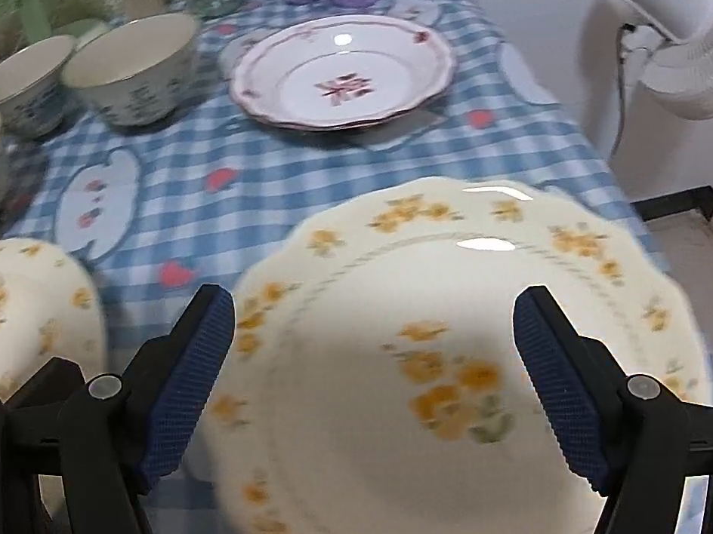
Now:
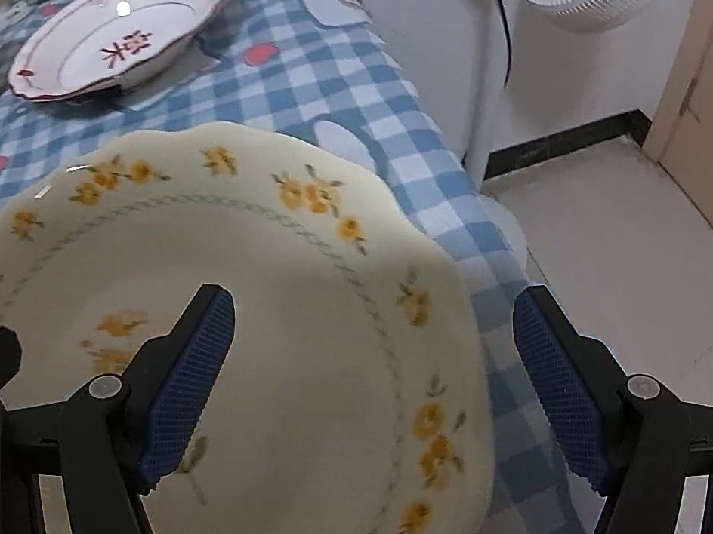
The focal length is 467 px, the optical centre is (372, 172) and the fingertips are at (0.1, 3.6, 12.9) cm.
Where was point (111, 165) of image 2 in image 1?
[411, 202]
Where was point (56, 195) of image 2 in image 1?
[355, 220]
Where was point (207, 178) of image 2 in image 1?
[495, 222]
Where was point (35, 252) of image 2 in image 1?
[332, 266]
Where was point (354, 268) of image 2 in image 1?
[610, 295]
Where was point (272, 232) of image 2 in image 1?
[545, 267]
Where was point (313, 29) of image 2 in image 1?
[519, 104]
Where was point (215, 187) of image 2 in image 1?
[501, 230]
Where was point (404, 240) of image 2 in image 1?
[651, 279]
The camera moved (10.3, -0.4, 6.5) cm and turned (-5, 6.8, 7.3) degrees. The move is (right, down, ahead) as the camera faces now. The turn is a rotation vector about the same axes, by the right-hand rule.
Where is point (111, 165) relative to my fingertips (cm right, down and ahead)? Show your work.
Same point in image 1: (411, 202)
Lens distortion: too large to triangulate
Depth ≈ 17.7 cm
Right of the camera ≈ -11.2 cm
Down from the camera ≈ -0.3 cm
Offset = (right, down, depth) − fingertips = (-11.2, -0.3, 17.7) − (0.1, 3.6, 12.9) = (-11.3, -3.9, 4.8) cm
Is that point where the fingertips would close? no
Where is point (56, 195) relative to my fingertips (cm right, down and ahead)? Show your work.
Same point in image 1: (355, 220)
Lens distortion: too large to triangulate
Depth ≈ 16.8 cm
Right of the camera ≈ -13.7 cm
Down from the camera ≈ 1.0 cm
Offset = (right, down, depth) − fingertips = (-13.7, 1.0, 16.8) − (0.1, 3.6, 12.9) = (-13.8, -2.6, 3.9) cm
Is that point where the fingertips would close? no
